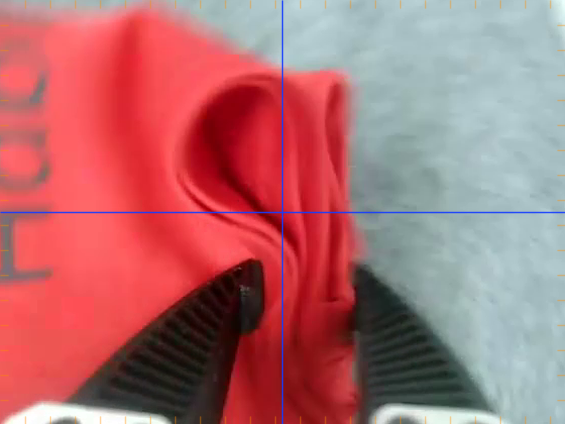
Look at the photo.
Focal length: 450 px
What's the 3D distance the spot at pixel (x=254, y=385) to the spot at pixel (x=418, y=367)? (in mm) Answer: 54 mm.
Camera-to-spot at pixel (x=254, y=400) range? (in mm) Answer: 130 mm.
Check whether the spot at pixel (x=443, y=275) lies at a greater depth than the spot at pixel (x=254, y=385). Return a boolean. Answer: True
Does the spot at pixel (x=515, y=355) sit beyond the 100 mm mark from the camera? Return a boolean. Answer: True
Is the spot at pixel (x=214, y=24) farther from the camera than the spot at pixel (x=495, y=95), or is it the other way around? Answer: The spot at pixel (x=495, y=95).
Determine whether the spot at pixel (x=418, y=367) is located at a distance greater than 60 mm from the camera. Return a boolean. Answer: True
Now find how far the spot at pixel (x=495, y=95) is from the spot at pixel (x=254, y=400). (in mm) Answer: 132 mm.
